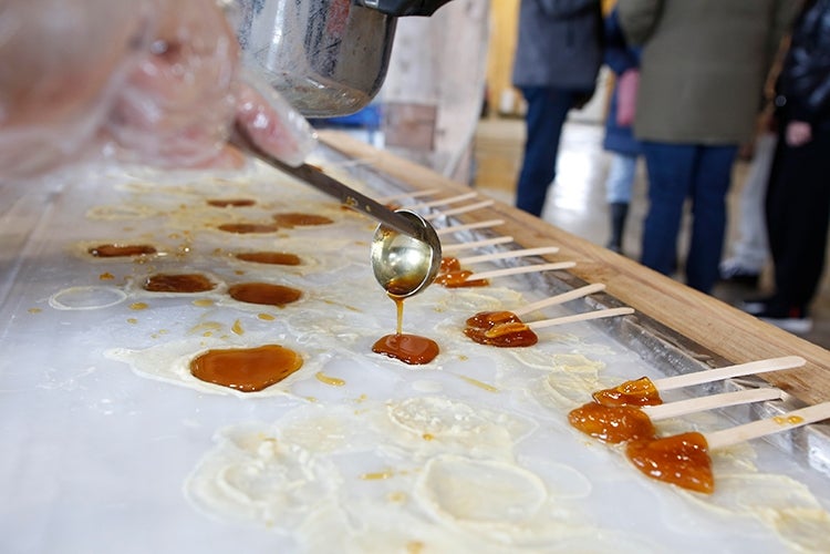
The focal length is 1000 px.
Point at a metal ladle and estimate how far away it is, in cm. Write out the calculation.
Location: (391, 237)
Edges: (236, 133), (435, 275)
Apparent size = √((435 - 236)² + (275 - 133)²) = 244 px
Real size ≈ 14.0 cm
Depth = focal length × real size / apparent size = 1000 × 14.0 / 244 = 57.4 cm
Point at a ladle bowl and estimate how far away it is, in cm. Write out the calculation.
Location: (405, 257)
Edges: (396, 297), (415, 213)
Apparent size = √((415 - 396)² + (297 - 213)²) = 86 px
Real size ≈ 5.0 cm
Depth = focal length × real size / apparent size = 1000 × 5.0 / 86 = 58.1 cm
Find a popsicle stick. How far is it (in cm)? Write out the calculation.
Location: (728, 372)
Edges: (654, 385), (806, 360)
Apparent size = √((806 - 654)² + (385 - 360)²) = 154 px
Real size ≈ 7.8 cm
Depth = focal length × real size / apparent size = 1000 × 7.8 / 154 = 50.6 cm
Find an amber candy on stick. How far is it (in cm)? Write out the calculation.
Location: (675, 461)
Edges: (626, 448), (711, 470)
Apparent size = √((711 - 626)² + (470 - 448)²) = 88 px
Real size ≈ 4.0 cm
Depth = focal length × real size / apparent size = 1000 × 4.0 / 88 = 45.5 cm
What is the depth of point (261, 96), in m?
0.430
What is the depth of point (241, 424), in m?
0.475
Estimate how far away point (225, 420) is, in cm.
47.8
